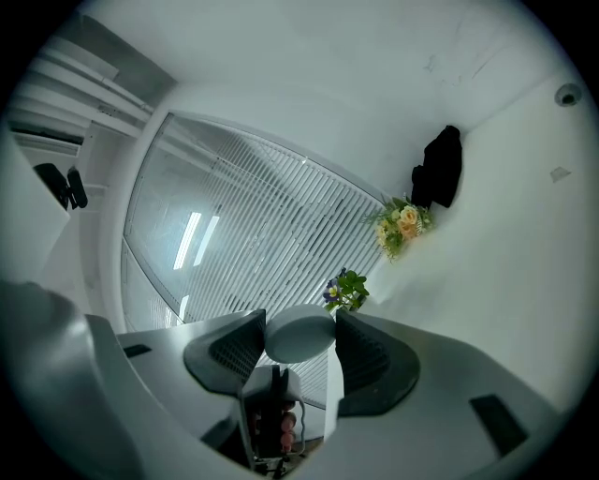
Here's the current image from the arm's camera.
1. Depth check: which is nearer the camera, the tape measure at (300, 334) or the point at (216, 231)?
tape measure at (300, 334)
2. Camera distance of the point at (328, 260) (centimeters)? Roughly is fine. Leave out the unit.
52
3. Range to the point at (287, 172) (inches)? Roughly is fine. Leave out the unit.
22
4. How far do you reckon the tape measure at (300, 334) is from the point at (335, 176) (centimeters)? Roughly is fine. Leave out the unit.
52
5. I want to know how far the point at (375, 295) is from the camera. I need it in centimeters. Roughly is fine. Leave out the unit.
36
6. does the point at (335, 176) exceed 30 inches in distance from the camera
No.
